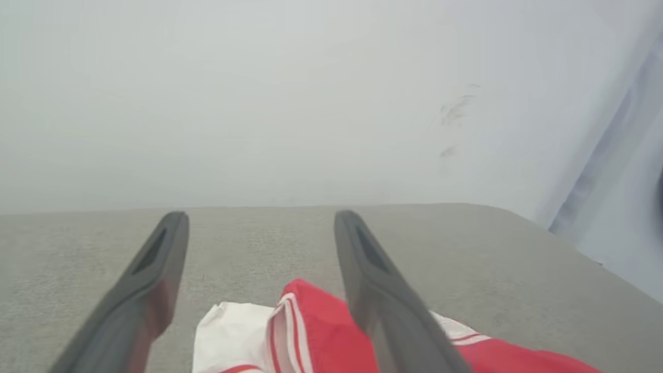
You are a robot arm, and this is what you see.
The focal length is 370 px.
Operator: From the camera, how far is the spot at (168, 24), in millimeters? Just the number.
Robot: 489
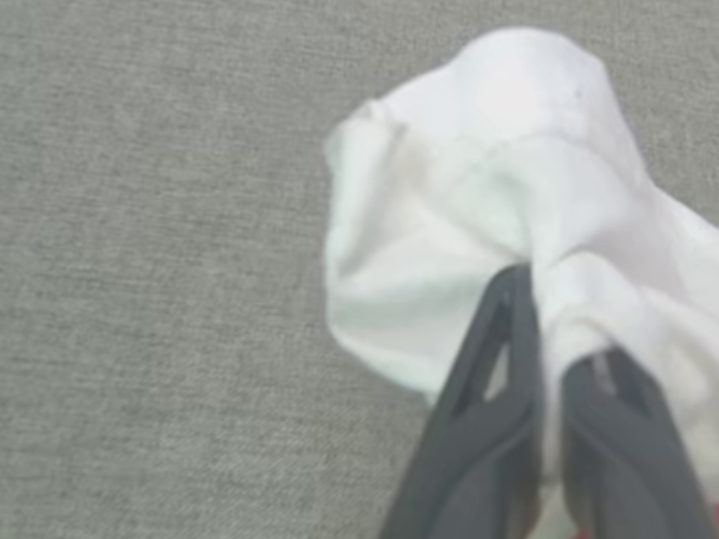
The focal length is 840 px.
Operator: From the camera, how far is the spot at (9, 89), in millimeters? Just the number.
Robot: 225
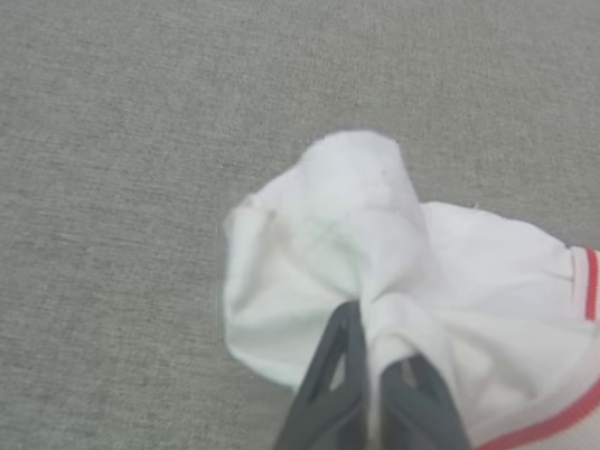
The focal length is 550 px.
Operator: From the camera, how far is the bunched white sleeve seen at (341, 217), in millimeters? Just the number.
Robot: 107
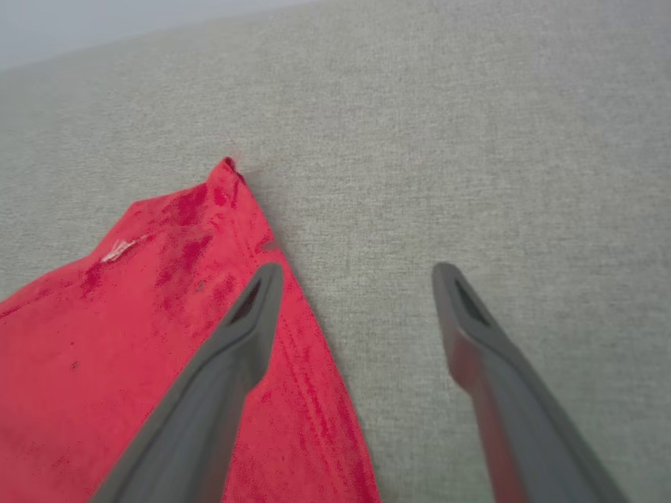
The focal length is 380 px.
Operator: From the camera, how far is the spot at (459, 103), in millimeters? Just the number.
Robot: 199
